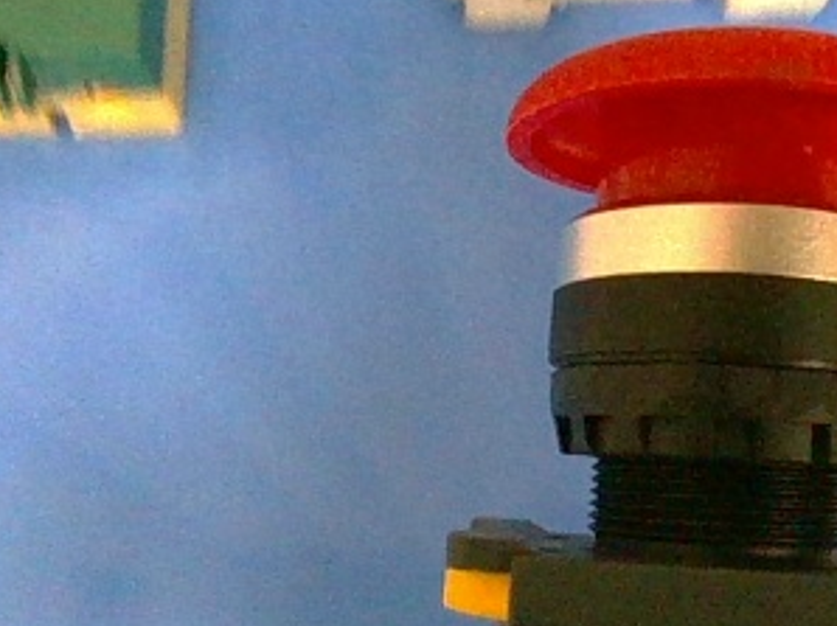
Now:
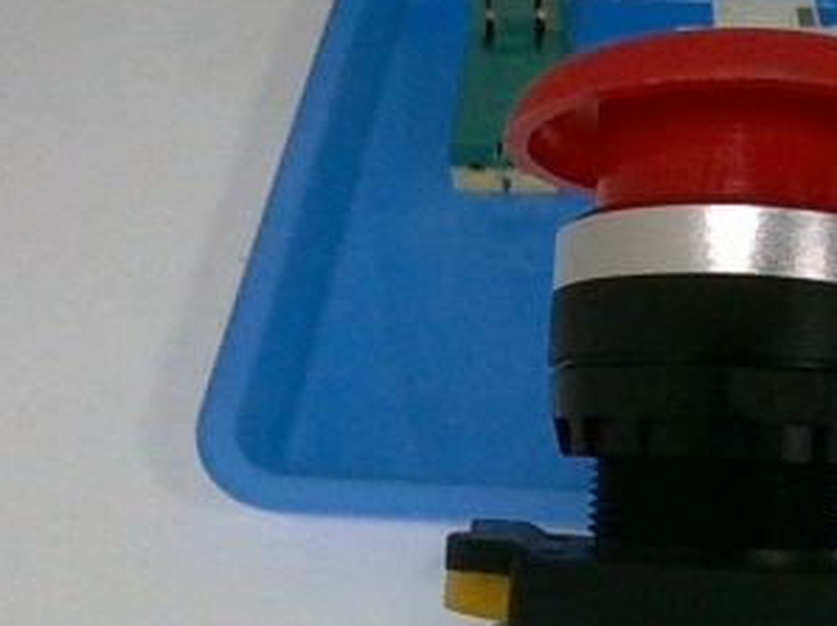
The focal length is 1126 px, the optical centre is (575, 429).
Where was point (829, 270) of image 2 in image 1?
moved
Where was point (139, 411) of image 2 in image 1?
out of view
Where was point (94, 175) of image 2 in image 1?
out of view
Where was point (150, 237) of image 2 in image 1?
out of view
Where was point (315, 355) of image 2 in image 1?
out of view
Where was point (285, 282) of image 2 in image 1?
out of view
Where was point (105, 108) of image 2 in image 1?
out of view
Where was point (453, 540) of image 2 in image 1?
on the gripper
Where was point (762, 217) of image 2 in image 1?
moved
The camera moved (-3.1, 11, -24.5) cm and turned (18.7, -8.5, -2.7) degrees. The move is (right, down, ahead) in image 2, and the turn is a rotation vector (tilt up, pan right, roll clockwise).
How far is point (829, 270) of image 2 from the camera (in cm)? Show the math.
Same point in image 1: it moved, so can't triangulate
Depth by eye ≈ 7.8 cm
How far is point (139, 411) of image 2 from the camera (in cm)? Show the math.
Same point in image 1: out of view, so can't triangulate
Depth by eye ≈ 42.0 cm
